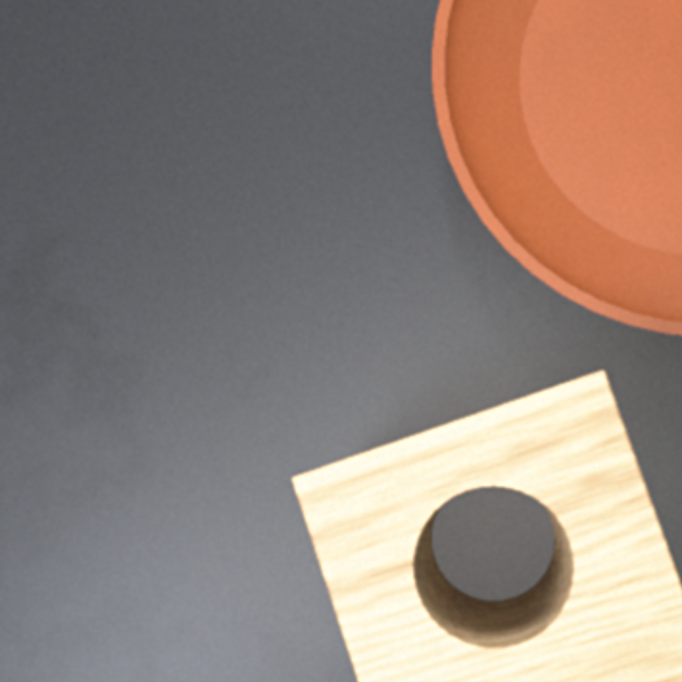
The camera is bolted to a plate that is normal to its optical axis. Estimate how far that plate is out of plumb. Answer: 78 deg
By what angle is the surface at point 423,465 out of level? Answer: 0 deg
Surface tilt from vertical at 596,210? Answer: 88 deg
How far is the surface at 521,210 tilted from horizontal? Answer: 26 deg
